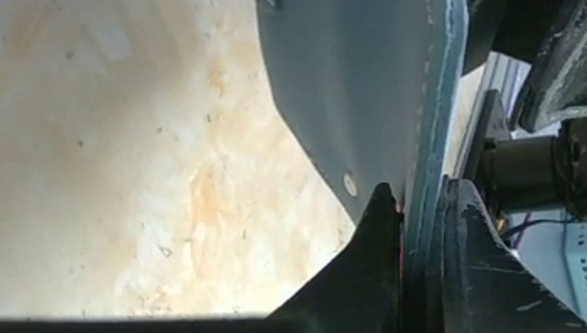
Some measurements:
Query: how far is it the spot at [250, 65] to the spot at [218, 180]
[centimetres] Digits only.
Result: 5.5
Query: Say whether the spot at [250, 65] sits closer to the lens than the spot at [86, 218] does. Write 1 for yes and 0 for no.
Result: 0
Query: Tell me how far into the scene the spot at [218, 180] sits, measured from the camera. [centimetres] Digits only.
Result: 28.6
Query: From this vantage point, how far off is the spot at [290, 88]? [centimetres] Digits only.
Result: 20.7
